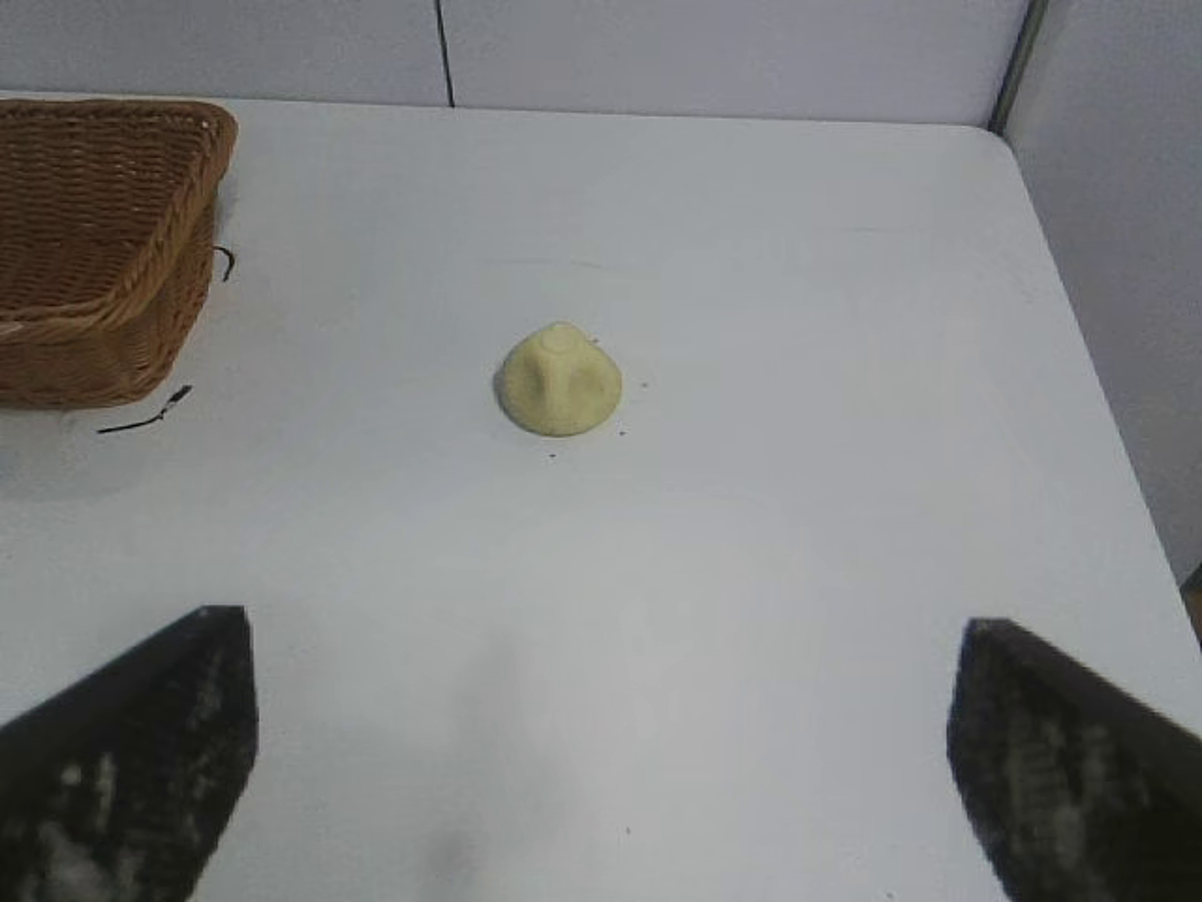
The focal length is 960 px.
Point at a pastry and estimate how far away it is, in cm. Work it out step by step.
Pixel: (560, 376)
Opposite edges: (516, 343), (598, 426)
Size in pixels = √((598 - 516)² + (426 - 343)²) = 117 px
Real size ≈ 5.8 cm
Depth = focal length × real size / size in pixels = 960 × 5.8 / 117 = 47.6 cm
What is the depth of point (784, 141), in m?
0.650
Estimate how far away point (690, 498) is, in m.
0.448
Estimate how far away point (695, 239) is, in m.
0.579
